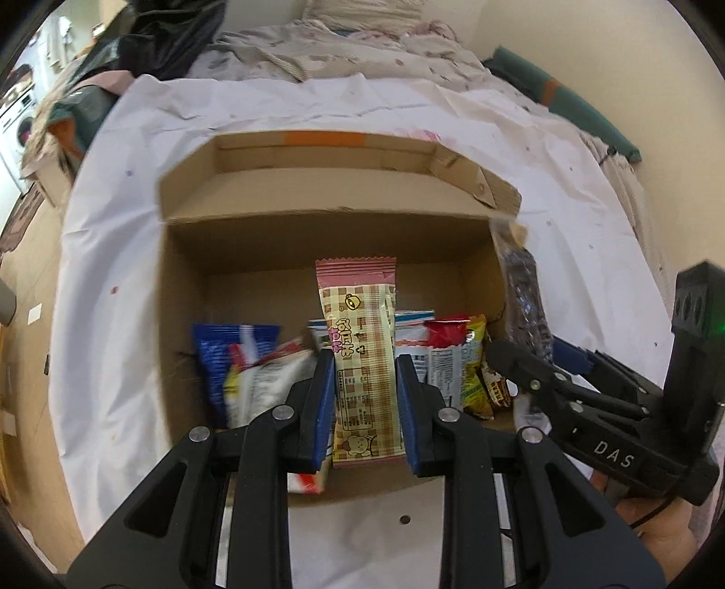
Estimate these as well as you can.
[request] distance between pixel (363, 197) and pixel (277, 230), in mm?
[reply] Roughly 67 millimetres.
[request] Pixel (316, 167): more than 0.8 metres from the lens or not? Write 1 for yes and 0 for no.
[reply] 0
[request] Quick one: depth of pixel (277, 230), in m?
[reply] The depth is 0.188 metres.
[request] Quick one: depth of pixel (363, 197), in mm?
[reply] 200 millimetres or so.
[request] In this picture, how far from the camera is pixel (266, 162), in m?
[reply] The camera is 0.296 metres from pixel (266, 162).
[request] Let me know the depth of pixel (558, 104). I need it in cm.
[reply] I'd estimate 76.7 centimetres.
